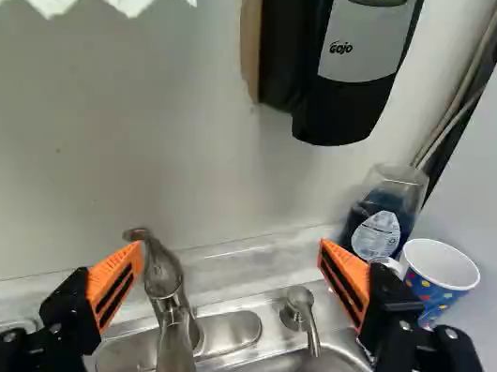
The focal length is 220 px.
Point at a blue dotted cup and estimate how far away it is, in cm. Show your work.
Position in the image: (442, 274)
Edges: (430, 239), (452, 305)
Span in the image = √((452 - 430)² + (305 - 239)²) = 70 px
Physical span ≈ 9.0 cm
Distance = focal length · physical span / span in the image = 220 · 9.0 / 70 = 28.3 cm
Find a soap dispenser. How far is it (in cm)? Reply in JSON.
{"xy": [355, 63], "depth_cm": 18.3}
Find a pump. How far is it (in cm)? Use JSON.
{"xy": [299, 310], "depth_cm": 34.5}
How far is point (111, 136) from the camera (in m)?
0.265
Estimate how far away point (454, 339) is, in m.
0.095
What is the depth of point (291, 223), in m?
0.415
